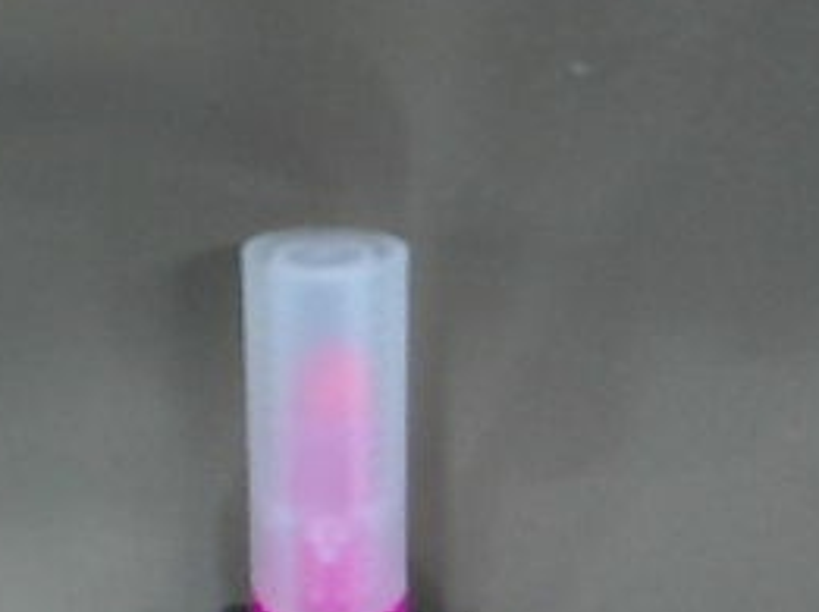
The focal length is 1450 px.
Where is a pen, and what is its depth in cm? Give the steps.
Pixel: (324, 287)
Edge pixels: (252, 583), (406, 583)
Apparent size = 406 − 252 = 154 px
Actual size ≈ 1.5 cm
Distance from the camera = focal length × actual size / apparent size = 1450 × 1.5 / 154 = 14.1 cm
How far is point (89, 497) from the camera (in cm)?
16.1
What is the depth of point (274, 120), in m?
0.15
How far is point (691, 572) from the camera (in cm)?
15.0
